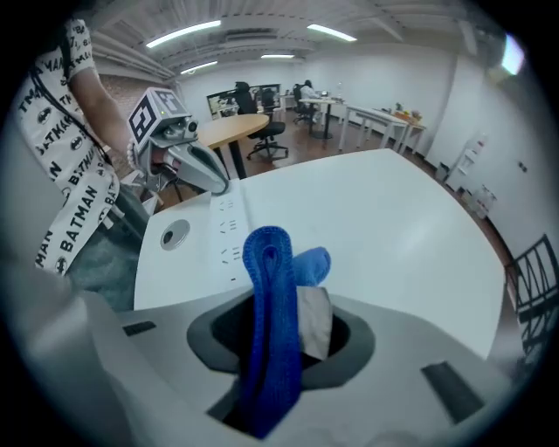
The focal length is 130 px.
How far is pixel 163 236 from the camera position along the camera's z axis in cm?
19.5

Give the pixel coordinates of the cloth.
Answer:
(271, 297)

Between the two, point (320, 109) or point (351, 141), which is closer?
point (351, 141)

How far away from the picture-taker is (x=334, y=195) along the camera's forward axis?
0.231 meters

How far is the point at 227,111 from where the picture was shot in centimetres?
365.3

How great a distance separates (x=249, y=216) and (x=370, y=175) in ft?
0.954

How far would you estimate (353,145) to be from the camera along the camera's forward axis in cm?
217.5

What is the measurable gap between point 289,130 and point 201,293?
360.3cm

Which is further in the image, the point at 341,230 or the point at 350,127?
the point at 350,127

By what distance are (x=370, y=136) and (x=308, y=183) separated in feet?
12.380

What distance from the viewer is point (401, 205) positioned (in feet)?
0.677

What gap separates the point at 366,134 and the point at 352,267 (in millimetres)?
3598

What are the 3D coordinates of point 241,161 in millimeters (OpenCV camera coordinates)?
(-308, -465, 943)

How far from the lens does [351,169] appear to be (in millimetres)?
283

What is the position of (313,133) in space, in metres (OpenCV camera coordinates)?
(0.721, -1.991, 2.606)

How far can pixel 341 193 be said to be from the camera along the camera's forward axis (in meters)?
0.233

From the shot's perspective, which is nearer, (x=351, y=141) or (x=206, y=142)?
(x=206, y=142)

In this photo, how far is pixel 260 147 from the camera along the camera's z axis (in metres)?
1.937
